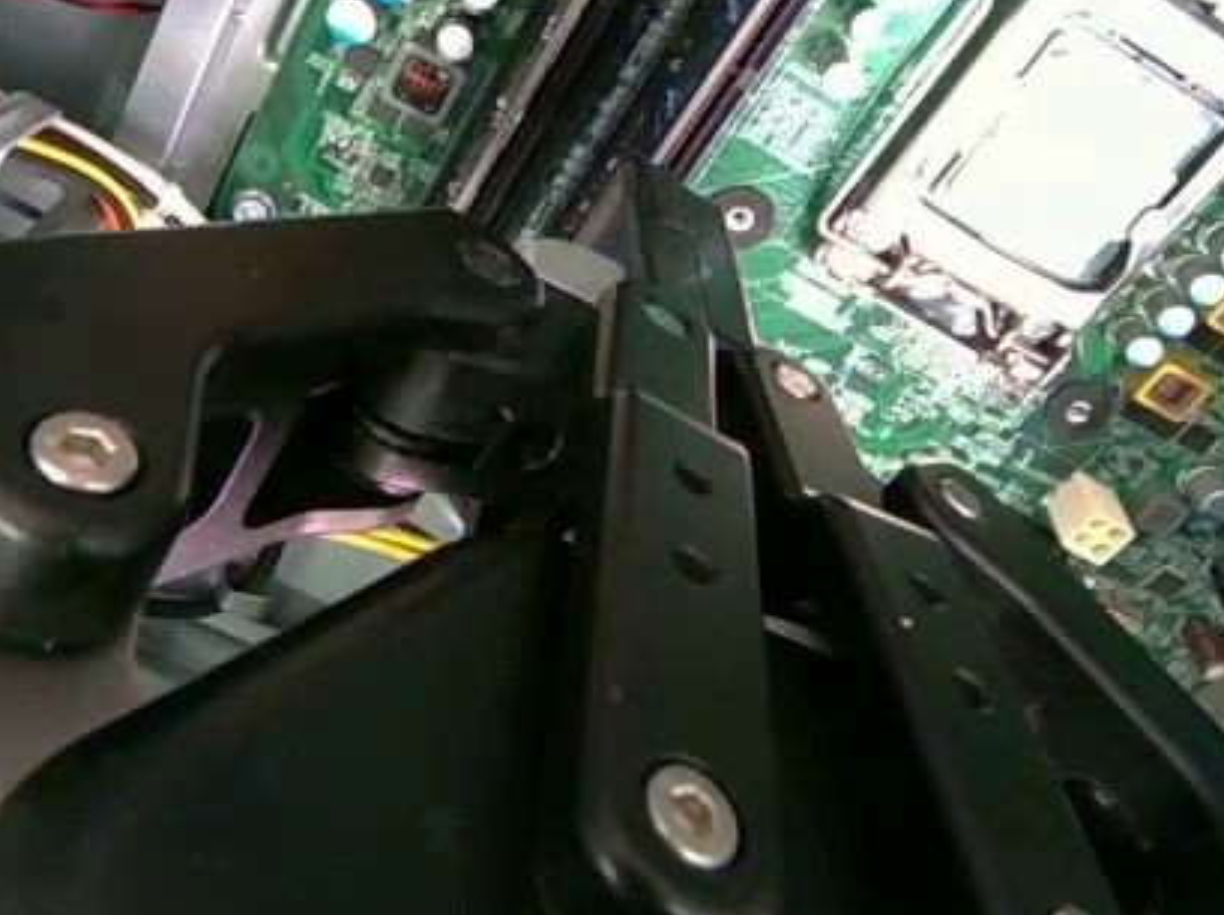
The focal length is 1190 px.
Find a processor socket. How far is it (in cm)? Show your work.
Pixel: (1084, 103)
Opposite edges: (923, 57), (1188, 214)
Size in pixels = sqrt((1188 - 923)^2 + (214 - 57)^2) = 308 px
Actual size: about 5.2 cm
Distance from the camera = focal length * actual size / size in pixels = 1190 * 5.2 / 308 = 20.1 cm
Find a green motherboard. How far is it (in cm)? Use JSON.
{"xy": [1117, 183], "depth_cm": 19.2}
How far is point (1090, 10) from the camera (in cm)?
17.9
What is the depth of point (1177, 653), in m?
0.250
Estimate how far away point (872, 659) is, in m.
0.085
